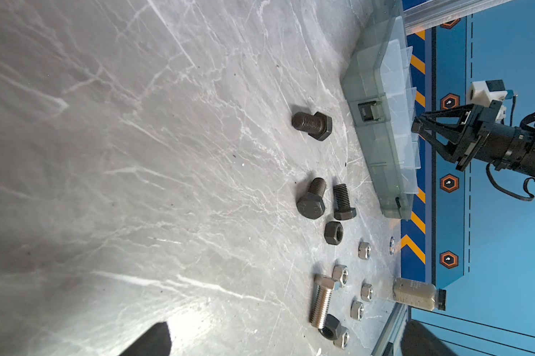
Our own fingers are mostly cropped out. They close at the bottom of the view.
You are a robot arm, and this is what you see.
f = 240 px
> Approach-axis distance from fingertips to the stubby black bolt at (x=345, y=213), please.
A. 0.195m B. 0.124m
A. 0.195m
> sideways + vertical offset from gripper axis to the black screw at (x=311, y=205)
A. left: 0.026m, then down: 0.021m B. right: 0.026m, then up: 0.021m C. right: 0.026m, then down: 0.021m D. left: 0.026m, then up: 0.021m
C. right: 0.026m, then down: 0.021m
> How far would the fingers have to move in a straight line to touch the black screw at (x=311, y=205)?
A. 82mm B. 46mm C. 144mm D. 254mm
C. 144mm
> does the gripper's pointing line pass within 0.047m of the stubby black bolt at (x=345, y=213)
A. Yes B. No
B. No
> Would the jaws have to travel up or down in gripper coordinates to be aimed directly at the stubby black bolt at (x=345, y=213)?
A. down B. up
A. down
